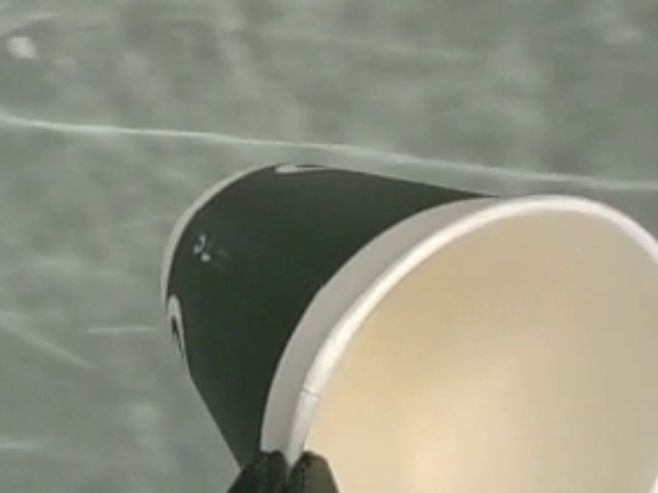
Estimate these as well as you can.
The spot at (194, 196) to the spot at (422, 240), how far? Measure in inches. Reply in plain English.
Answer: The segment joining the spot at (194, 196) and the spot at (422, 240) has a length of 8 in.
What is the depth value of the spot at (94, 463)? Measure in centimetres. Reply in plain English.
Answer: Measured from the camera, the spot at (94, 463) is 36 cm away.
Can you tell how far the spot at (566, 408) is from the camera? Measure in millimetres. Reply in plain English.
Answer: The camera sees the spot at (566, 408) at a depth of 189 mm.
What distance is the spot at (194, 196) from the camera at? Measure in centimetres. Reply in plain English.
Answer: The spot at (194, 196) has a depth from the camera of 35 cm.
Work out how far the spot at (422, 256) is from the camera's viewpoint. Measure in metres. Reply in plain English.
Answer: From the lens, the spot at (422, 256) is about 0.15 m away.
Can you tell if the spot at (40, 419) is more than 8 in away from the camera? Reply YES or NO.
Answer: YES.
